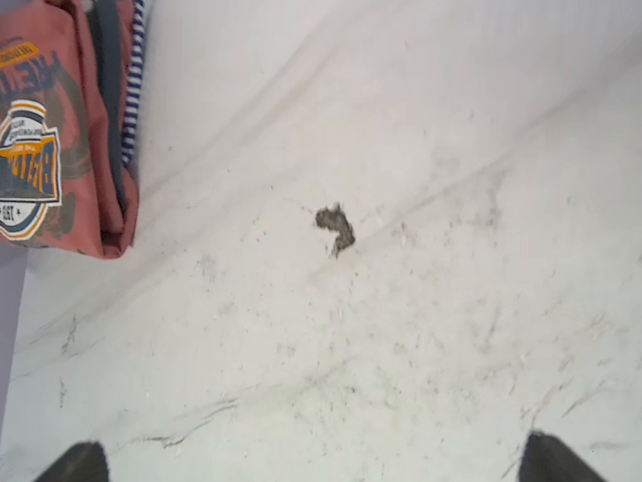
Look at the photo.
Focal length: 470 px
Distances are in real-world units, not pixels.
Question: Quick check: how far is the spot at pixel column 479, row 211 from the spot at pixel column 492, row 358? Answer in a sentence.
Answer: distance from the spot at pixel column 479, row 211 to the spot at pixel column 492, row 358 is roughly 5.8 cm

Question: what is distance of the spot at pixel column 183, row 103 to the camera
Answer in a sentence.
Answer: The range from the camera to the spot at pixel column 183, row 103 is 38.3 cm.

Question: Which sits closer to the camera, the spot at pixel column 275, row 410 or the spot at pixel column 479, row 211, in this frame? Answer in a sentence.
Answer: Of the spot at pixel column 479, row 211 and the spot at pixel column 275, row 410, the one nearer the lens is the spot at pixel column 479, row 211.

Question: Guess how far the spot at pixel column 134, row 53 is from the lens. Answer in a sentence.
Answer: The distance between the lens and the spot at pixel column 134, row 53 is 42.6 cm.

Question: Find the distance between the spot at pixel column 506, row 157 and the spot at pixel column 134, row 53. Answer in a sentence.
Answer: Measured in 3D, the distance from the spot at pixel column 506, row 157 to the spot at pixel column 134, row 53 is 36.4 cm.

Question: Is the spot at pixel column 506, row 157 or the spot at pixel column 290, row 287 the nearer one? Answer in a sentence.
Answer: In the comparison between the spot at pixel column 506, row 157 and the spot at pixel column 290, row 287, the closer to the camera is the spot at pixel column 506, row 157.

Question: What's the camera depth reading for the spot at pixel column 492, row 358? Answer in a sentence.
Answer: The depth of the spot at pixel column 492, row 358 is 20.1 cm.

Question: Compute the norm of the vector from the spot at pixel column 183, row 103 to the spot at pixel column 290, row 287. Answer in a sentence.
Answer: The estimated distance from the spot at pixel column 290, row 287 to the spot at pixel column 183, row 103 is 19.2 cm.

